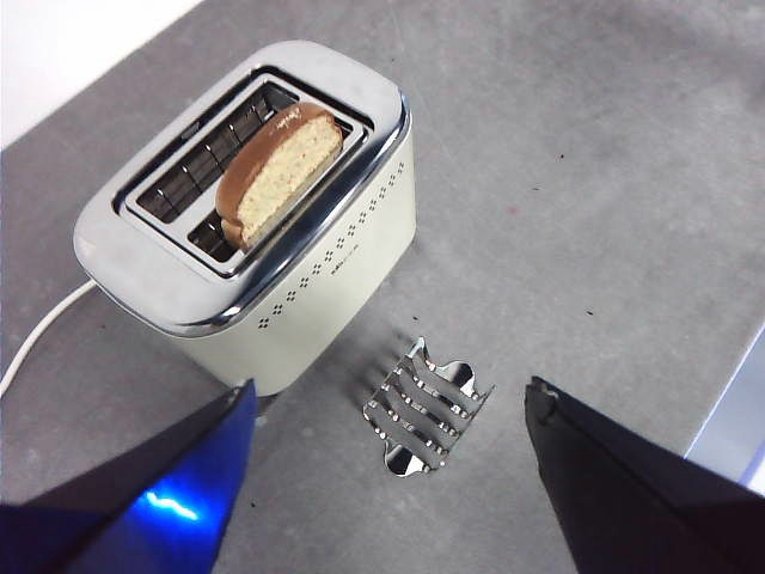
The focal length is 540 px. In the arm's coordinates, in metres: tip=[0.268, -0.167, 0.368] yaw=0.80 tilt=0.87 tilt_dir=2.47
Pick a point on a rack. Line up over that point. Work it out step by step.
Rack: at (424, 407)
Where the gripper would land: (442, 534)
Error right in the image: about -0.011 m
Error up in the image: about 0.103 m
Image right, in the arm's axes = (cos(yaw), sin(yaw)) = (cos(0.80), sin(0.80)) = (0.697, 0.717)
Image up, in the arm's axes = (-sin(yaw), cos(yaw)) = (-0.717, 0.697)
Move = error right * image right + error up * image up = -0.011 * (0.697, 0.717) + 0.103 * (-0.717, 0.697) = (-0.082, 0.064) m
New position = tip + move = (0.268, -0.167) + (-0.082, 0.064) = (0.186, -0.103) m
Length of the move = sqrt((-0.082)^2 + 0.064^2) = 0.104 m
Lined up to begin with (within 0.02 m)? 0.104 >= 0.02, so no
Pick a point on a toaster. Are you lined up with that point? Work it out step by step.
Toaster: at (323, 269)
Where the gripper would land: (442, 534)
Error right in the image: about -0.074 m
Error up in the image: about 0.165 m
Image right, in the arm's axes = (cos(yaw), sin(yaw)) = (cos(0.80), sin(0.80)) = (0.697, 0.717)
Image up, in the arm's axes = (-sin(yaw), cos(yaw)) = (-0.717, 0.697)
Move = error right * image right + error up * image up = -0.074 * (0.697, 0.717) + 0.165 * (-0.717, 0.697) = (-0.170, 0.062) m
New position = tip + move = (0.268, -0.167) + (-0.170, 0.062) = (0.098, -0.105) m
Length of the move = sqrt((-0.170)^2 + 0.062^2) = 0.181 m
Lined up (within 0.02 m)? 0.181 >= 0.02, so no
